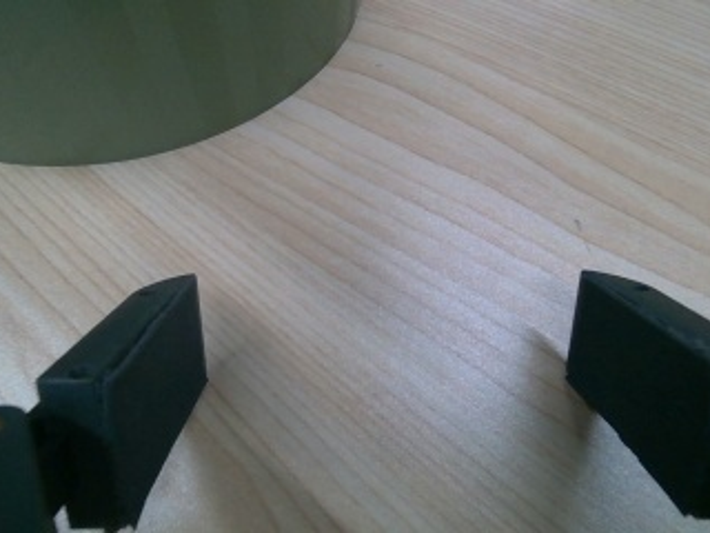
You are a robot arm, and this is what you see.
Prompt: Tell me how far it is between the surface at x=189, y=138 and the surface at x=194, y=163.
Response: 0.7 cm

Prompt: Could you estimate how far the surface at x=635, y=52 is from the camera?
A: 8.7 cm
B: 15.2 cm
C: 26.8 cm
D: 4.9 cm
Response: B

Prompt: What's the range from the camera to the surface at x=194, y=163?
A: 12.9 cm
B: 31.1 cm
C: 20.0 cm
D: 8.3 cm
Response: A

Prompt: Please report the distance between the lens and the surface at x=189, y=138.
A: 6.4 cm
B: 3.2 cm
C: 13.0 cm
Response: C

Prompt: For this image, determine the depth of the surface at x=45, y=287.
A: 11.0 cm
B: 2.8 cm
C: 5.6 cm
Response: A

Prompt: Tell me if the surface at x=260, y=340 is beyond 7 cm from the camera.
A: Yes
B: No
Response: A

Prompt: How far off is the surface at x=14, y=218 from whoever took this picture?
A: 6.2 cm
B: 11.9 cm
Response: B

